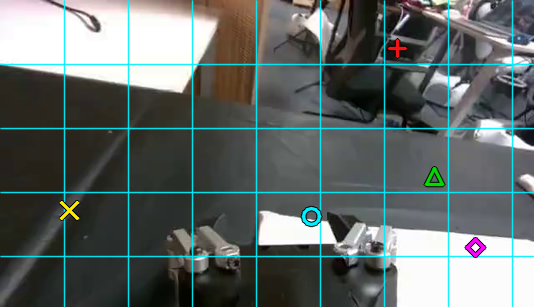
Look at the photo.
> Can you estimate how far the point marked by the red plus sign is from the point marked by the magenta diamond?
3685 millimetres.
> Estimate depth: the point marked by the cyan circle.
272 millimetres.
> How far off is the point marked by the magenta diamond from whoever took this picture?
271 millimetres.
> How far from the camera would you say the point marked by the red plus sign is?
3376 millimetres.
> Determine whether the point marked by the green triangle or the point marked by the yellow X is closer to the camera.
The point marked by the yellow X.
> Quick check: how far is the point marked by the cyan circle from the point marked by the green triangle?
189 millimetres.
